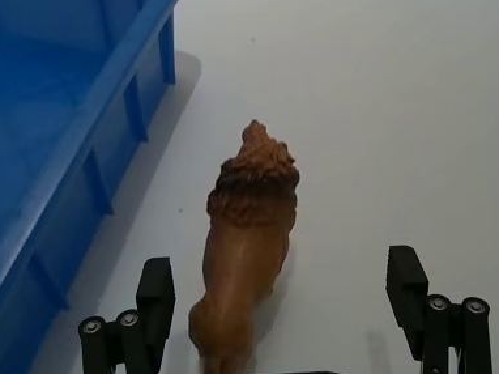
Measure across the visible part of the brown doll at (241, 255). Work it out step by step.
Real span: about 2.9 cm
Edge pixels: (206, 249), (283, 262)
Apparent span = sqrt((283 - 206)^2 + (262 - 249)^2) = 78 px
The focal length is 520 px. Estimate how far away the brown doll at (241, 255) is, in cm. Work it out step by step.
Distance = focal length * real span / apparent span = 520 * 2.9 / 78 = 19.3 cm
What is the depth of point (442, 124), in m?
0.31
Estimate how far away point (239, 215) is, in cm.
18.5
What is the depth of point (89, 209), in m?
0.22
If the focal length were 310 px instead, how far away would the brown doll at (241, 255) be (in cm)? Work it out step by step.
Distance = focal length * real span / apparent span = 310 * 2.9 / 78 = 11.5 cm
